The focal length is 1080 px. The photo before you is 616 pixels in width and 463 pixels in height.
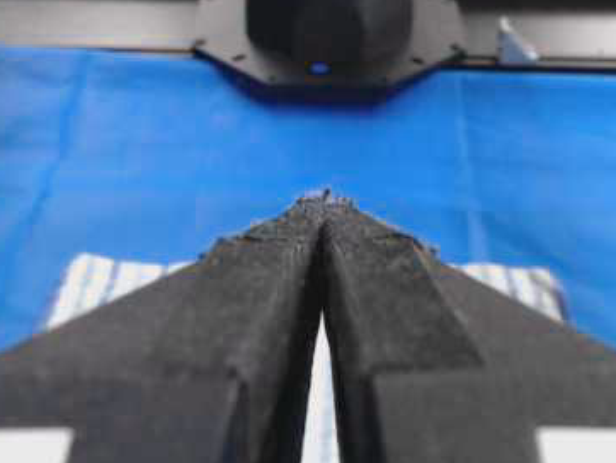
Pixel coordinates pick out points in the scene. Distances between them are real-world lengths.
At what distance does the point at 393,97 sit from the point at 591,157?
14.1 centimetres

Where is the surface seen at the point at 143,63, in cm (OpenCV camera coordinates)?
(-11.8, -12.0, 77.2)

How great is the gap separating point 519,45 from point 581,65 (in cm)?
4.6

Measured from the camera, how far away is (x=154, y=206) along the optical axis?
2.078 ft

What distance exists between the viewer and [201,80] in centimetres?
75.8

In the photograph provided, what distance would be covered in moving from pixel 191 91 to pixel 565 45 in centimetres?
28.6

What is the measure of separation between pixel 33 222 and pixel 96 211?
0.036m

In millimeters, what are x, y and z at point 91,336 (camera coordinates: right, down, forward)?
(-15, 7, 78)

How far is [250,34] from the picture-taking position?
0.774 meters

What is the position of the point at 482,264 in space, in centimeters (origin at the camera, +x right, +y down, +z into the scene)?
(9.5, 1.8, 59.2)

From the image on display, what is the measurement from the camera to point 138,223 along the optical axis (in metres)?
0.620

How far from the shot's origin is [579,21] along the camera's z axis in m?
0.849

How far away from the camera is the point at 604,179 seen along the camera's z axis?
66.8cm

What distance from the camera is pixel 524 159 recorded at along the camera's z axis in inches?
26.98

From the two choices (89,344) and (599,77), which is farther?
(599,77)

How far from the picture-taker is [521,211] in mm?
638

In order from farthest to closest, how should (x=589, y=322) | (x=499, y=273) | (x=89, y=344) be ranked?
(x=499, y=273) > (x=589, y=322) > (x=89, y=344)

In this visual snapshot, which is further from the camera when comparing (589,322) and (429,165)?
(429,165)

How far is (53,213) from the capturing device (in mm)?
624

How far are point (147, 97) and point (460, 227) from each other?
244 millimetres

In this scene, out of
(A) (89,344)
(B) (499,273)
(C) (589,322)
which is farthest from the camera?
(B) (499,273)

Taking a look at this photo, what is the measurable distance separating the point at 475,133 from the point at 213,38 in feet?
0.675
